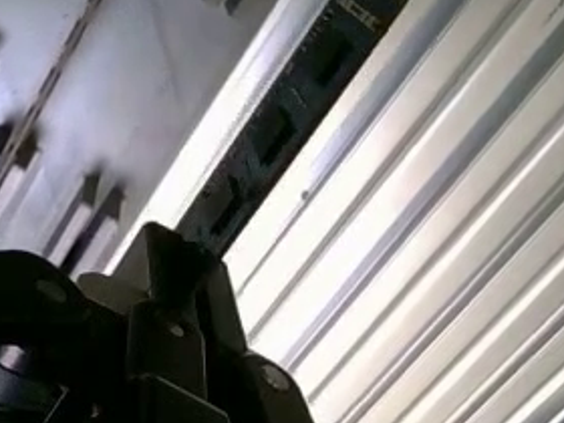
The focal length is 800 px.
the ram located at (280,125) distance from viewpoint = 0.140 meters
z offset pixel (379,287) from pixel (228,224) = 0.175 meters
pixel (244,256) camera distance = 0.312 meters
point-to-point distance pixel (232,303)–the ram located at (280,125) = 0.032 meters
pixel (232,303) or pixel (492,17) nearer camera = Pixel (232,303)
